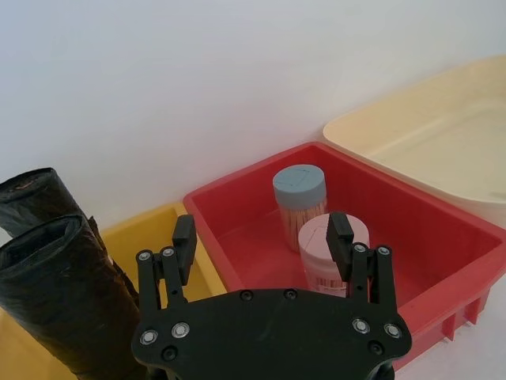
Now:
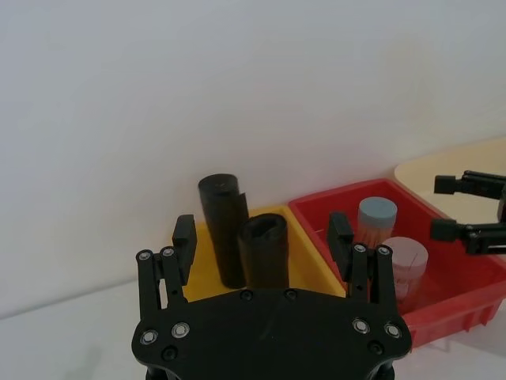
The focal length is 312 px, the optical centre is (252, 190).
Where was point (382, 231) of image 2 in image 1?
[310, 209]
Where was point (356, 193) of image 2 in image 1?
[276, 168]
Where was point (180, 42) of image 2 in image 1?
out of view
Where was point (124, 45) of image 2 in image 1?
out of view
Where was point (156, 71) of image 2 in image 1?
out of view
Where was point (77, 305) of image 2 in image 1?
out of view
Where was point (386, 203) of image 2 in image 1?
[309, 171]
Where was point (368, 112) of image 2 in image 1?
[267, 53]
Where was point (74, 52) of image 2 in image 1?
out of view
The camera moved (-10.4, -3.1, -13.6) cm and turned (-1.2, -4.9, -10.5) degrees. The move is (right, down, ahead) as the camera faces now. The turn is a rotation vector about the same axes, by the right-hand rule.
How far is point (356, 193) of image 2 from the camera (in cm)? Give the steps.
In image 1: (276, 168)
Lens distortion: small
With the camera's turn undone = (276, 168) rotated by (1.2, 4.9, 10.5) degrees = (307, 168)
Parallax in x = 307 - 356 = -49 px
Pixels from centre = 307 - 252 = 55 px
Depth = (focal length * move right - pixels from centre * move ahead) / parallax = (312 * (-10.4) - 55 * (-13.6)) / (-49) = (-3244.8 - (-748)) / (-49) = -2496.8 / (-49) = 51.0 cm
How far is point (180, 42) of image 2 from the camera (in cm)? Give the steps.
In image 1: out of view, so can't triangulate
Estimated depth ≈ 34.0 cm
